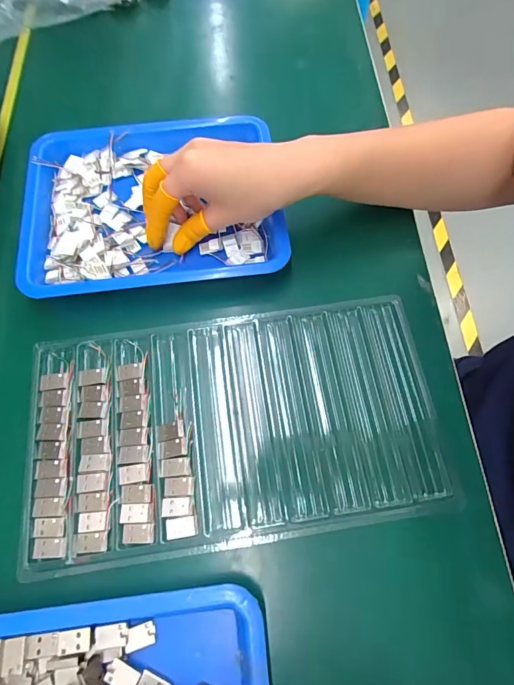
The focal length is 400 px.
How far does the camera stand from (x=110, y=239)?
34.2cm

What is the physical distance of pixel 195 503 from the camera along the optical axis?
0.878 feet

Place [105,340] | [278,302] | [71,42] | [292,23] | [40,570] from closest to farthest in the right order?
[40,570], [105,340], [278,302], [71,42], [292,23]

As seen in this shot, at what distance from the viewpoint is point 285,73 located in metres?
0.605

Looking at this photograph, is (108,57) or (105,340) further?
(108,57)

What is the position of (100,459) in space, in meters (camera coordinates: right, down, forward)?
(-0.108, 0.081, 0.275)

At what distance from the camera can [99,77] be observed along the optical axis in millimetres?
526

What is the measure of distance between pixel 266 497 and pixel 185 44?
0.598 meters

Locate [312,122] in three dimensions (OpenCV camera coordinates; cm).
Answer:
(9.9, -39.4, 70.4)

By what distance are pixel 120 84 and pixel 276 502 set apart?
0.585 metres

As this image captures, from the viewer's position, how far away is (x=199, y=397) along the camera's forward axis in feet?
0.978

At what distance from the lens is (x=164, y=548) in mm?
257

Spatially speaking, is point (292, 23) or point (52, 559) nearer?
point (52, 559)

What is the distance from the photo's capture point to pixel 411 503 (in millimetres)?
264

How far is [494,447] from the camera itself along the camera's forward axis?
358 millimetres

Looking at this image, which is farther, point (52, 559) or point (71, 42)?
point (71, 42)

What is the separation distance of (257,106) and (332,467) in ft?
2.049

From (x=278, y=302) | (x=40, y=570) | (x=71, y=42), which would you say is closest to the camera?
(x=40, y=570)

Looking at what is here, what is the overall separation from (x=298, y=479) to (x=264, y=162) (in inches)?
8.82

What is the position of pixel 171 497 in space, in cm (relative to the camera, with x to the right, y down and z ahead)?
(-5.7, 10.4, 26.7)

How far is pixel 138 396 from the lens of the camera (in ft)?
0.955

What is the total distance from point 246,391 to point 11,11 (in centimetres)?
42.0

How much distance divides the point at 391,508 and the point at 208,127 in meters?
0.355
